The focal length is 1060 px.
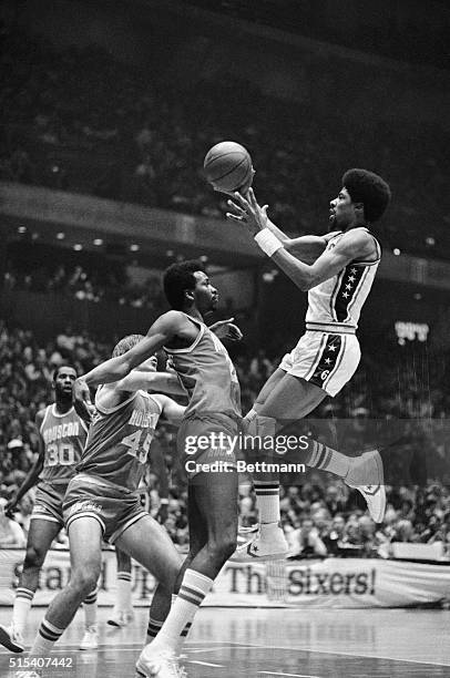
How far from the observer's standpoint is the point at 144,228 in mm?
22078

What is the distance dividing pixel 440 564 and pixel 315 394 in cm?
917

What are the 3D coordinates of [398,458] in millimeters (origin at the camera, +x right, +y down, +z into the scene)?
(2518, 1730, 15453)

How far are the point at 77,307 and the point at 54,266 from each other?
1159 mm

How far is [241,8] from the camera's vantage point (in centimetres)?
2245

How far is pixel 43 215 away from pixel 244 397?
5438 mm

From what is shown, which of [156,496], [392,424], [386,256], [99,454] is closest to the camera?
[99,454]

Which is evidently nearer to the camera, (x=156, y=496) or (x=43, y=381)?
(x=156, y=496)

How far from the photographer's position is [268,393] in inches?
257

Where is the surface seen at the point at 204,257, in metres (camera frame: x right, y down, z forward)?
(-0.43, -1.70, 22.17)

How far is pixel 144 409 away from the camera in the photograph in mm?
6785

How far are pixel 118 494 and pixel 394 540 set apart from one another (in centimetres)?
1003

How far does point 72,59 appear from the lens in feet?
78.0

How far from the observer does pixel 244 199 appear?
603cm

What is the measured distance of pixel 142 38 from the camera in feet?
78.4

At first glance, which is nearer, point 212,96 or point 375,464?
point 375,464

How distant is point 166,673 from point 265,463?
1.59 m

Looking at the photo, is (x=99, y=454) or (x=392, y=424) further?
(x=392, y=424)

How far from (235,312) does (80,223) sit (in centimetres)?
367

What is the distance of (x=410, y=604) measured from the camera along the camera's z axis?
15.1m

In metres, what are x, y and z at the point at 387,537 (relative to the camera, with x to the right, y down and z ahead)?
(2.39, 2.92, 15.65)

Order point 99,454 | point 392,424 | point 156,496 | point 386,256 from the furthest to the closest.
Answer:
point 386,256 → point 392,424 → point 156,496 → point 99,454

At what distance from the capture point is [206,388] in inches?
227
